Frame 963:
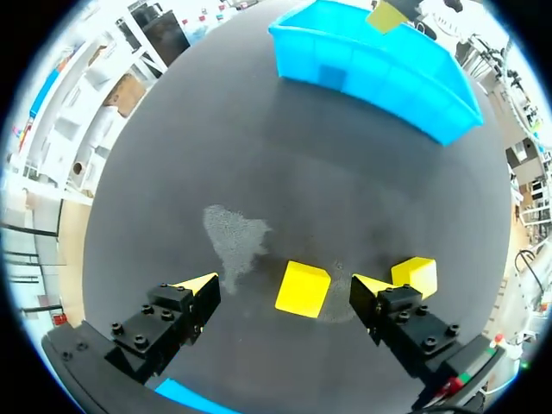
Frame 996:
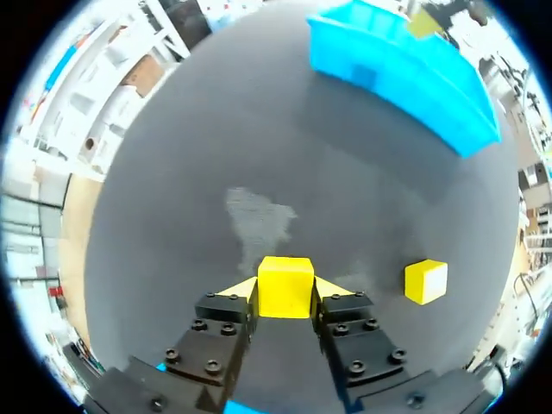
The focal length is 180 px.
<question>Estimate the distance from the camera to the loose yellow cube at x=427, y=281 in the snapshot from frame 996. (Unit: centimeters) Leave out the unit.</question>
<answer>10.3</answer>
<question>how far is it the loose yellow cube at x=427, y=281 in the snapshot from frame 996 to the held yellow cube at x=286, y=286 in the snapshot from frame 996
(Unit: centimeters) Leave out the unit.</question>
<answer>11.2</answer>
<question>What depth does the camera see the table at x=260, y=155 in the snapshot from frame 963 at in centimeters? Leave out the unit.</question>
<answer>15.5</answer>
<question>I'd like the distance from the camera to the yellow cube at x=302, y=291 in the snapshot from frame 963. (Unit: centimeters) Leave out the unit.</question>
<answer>10.8</answer>
